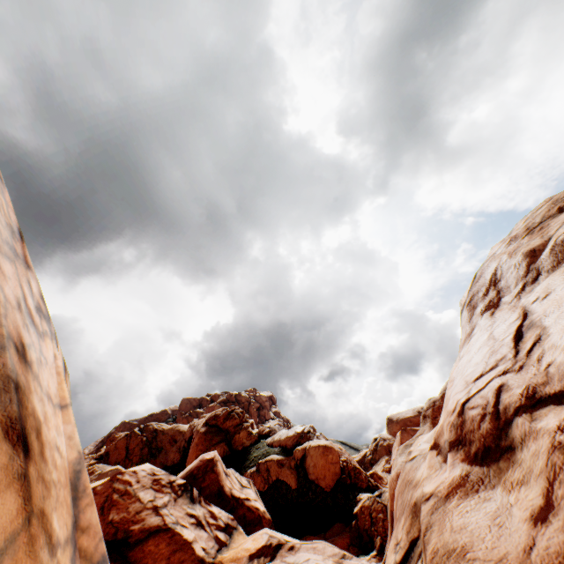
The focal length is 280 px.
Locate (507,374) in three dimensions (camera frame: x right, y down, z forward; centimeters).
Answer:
(526, 215, 659)

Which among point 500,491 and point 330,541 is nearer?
point 500,491

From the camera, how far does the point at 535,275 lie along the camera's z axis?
29.3 feet

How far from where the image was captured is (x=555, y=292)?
734 centimetres

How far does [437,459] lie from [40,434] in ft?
29.5

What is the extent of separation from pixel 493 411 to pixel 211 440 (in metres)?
55.1

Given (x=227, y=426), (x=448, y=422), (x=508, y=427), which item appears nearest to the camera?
(x=508, y=427)

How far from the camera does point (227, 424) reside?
53156mm

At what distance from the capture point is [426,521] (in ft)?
19.8

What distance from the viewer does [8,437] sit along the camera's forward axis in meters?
2.80

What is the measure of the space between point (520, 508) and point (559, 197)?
487 inches

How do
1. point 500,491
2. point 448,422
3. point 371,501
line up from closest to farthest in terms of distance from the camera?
point 500,491 < point 448,422 < point 371,501

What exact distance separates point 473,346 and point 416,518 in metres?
5.69

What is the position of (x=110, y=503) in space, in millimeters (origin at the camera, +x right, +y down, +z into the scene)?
(-8039, 10395, 13227)

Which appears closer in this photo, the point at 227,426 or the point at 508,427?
the point at 508,427

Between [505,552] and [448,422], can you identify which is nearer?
[505,552]

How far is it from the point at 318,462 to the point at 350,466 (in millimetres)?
4152

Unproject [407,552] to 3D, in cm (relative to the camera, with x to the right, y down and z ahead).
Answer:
(310, 666, 695)

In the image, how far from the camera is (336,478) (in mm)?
34812

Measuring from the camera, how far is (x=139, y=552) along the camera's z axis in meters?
11.6

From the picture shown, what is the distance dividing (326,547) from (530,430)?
34.0ft

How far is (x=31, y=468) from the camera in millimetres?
2990

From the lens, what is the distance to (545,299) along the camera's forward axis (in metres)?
7.56
